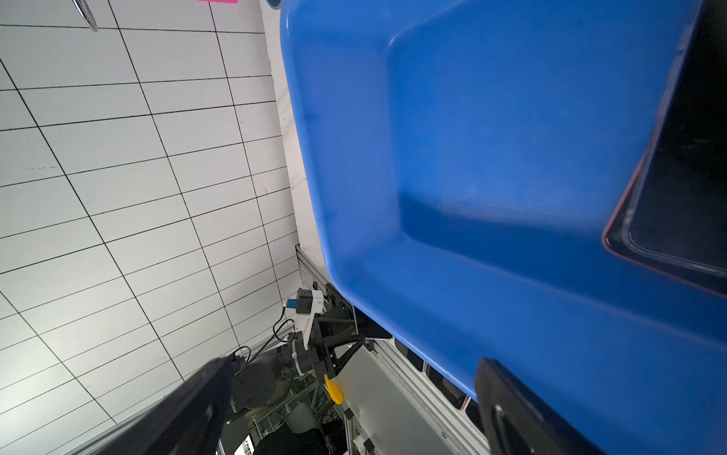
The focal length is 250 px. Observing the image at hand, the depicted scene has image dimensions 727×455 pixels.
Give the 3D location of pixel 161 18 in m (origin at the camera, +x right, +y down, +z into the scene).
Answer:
(-0.386, -0.390, 0.508)

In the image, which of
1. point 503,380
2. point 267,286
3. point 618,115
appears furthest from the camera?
point 267,286

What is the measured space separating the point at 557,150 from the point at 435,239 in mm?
158

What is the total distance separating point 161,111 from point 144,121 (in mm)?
40

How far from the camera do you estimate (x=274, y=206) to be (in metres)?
0.772

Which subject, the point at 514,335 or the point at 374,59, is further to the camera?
the point at 374,59

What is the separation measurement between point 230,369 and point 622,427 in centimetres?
21.7

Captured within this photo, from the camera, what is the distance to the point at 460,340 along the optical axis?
219 millimetres

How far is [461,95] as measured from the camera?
251mm

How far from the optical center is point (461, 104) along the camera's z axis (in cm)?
25.4

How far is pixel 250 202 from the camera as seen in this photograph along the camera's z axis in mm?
726

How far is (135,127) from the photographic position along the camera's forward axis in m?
0.534

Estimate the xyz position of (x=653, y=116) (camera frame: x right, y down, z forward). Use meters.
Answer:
(0.185, -0.064, 0.157)

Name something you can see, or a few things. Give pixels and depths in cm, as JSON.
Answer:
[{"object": "storage box", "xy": [491, 138], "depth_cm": 23.9}]

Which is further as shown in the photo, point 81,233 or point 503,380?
point 81,233

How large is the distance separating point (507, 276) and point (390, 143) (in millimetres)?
203

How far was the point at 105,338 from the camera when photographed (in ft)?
2.025

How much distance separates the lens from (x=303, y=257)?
2.738ft
